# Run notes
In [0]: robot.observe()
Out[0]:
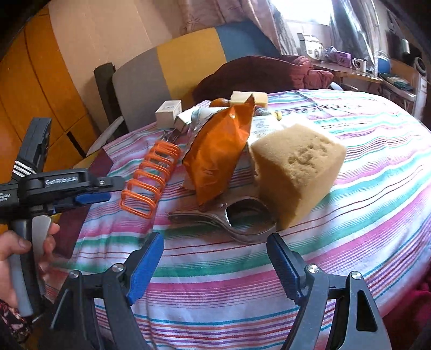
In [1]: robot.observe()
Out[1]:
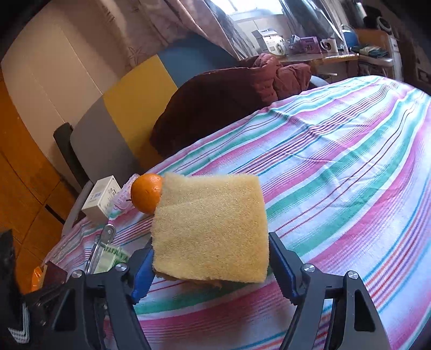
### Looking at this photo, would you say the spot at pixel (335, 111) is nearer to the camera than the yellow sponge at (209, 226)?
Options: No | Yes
No

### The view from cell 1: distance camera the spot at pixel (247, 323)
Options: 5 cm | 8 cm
8 cm

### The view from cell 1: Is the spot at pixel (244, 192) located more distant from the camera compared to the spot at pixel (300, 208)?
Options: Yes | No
No

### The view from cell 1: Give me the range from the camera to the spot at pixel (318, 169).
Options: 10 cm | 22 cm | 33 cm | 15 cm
15 cm

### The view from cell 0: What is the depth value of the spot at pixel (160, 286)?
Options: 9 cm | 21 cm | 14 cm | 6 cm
14 cm

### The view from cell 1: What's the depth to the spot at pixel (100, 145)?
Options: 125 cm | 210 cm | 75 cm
75 cm

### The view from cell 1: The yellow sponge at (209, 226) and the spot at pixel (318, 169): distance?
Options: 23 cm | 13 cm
13 cm

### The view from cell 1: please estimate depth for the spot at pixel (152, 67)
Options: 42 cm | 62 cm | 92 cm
62 cm

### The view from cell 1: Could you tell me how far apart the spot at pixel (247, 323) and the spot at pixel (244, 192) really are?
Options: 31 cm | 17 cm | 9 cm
9 cm

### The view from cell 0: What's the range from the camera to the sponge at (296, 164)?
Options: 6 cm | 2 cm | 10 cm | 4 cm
10 cm

